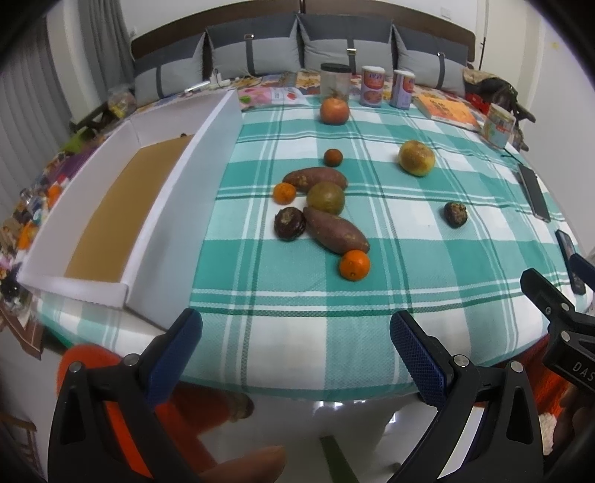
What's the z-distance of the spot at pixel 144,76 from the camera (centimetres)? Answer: around 96.0 centimetres
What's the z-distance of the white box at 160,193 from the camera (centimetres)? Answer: around 20.0 centimetres
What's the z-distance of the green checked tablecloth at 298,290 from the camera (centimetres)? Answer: around 24.4 centimetres
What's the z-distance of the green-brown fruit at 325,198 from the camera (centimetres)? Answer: around 26.8 centimetres
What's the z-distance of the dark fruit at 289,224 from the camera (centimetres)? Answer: around 27.0 centimetres
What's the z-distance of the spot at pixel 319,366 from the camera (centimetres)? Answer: around 19.6 centimetres
